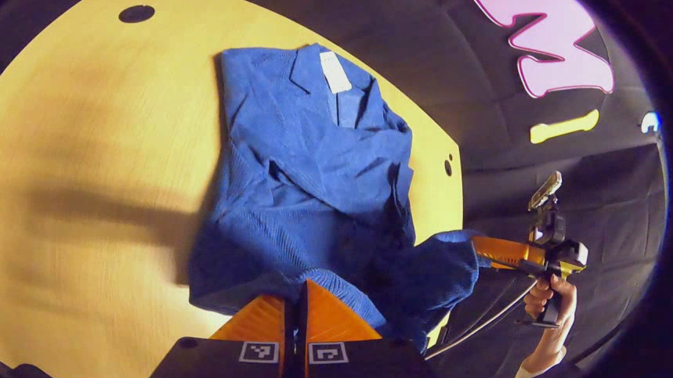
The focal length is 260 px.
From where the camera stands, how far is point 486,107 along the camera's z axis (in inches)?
21.31

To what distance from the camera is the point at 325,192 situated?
1.094 feet

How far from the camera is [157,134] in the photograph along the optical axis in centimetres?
22.5

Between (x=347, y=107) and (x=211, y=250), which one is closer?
(x=211, y=250)

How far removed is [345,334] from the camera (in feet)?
0.278

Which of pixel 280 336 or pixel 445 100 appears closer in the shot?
pixel 280 336

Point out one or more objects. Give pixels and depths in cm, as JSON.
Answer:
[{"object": "blue knit garment", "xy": [302, 170], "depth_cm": 31.2}, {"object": "wooden table", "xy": [90, 145], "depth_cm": 16.8}]

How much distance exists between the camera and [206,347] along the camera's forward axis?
0.198 feet

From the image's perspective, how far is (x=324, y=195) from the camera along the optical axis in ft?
1.089

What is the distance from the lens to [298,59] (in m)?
0.348

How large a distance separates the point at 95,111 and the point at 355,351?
0.345 metres

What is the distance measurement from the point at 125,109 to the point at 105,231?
6.38 inches

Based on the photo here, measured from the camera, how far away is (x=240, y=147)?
270mm

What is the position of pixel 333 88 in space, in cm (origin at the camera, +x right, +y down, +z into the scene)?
(0.0, -19.2, 39.1)

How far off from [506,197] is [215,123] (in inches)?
35.35

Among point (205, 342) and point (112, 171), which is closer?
point (205, 342)

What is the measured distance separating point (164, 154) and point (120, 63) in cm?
17.9

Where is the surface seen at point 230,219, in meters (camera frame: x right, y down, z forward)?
(-0.112, 0.037, 0.248)
